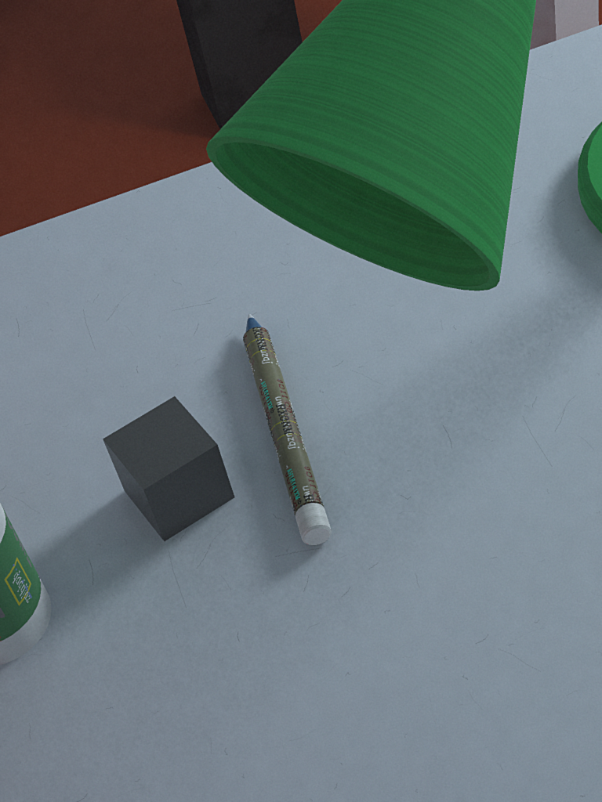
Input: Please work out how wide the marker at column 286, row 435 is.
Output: My estimate is 1.2 cm.
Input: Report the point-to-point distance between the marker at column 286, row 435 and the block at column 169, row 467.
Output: The distance is about 6.0 cm.
